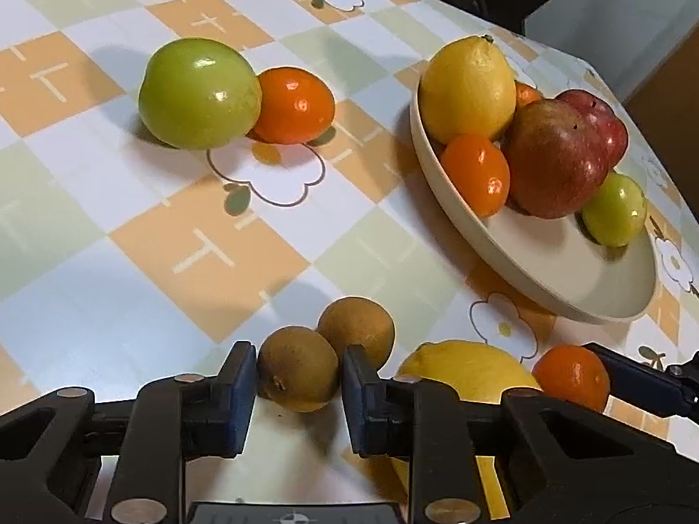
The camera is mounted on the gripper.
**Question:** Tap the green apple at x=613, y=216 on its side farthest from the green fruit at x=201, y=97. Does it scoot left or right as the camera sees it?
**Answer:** left

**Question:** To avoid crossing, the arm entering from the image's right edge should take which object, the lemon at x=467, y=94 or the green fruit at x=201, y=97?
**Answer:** the lemon

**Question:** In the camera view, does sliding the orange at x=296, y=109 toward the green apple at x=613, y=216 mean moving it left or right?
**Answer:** right

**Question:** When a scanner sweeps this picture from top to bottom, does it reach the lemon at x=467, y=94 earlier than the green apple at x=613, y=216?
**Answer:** yes

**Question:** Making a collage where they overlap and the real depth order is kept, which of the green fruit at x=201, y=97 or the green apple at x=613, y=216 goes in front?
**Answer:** the green fruit

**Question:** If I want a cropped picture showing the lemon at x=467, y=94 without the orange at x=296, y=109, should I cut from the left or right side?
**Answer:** left

